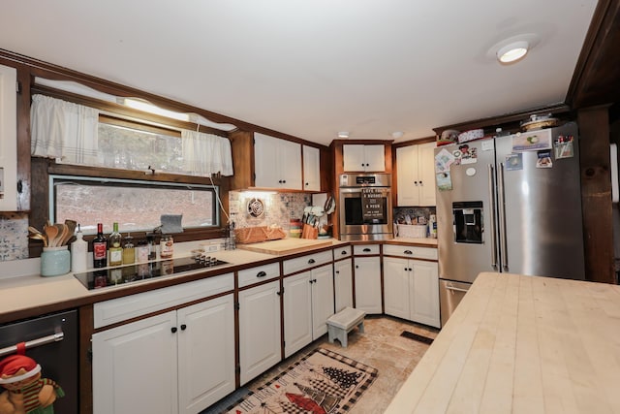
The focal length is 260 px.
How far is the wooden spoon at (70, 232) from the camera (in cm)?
162.9
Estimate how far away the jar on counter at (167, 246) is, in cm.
202.3
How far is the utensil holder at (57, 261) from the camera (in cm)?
153.1
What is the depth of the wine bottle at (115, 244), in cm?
179.0
